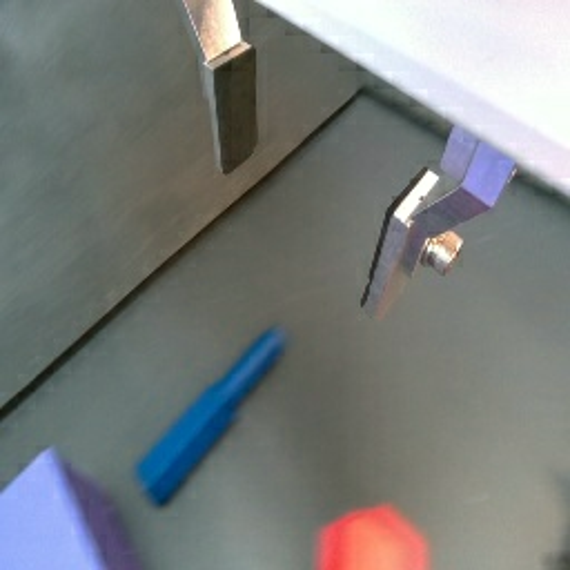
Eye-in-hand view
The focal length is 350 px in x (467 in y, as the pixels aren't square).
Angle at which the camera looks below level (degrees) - 52 degrees
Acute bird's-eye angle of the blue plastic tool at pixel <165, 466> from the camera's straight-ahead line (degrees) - 47 degrees
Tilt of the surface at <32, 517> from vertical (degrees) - 89 degrees
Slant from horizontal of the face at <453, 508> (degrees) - 0 degrees
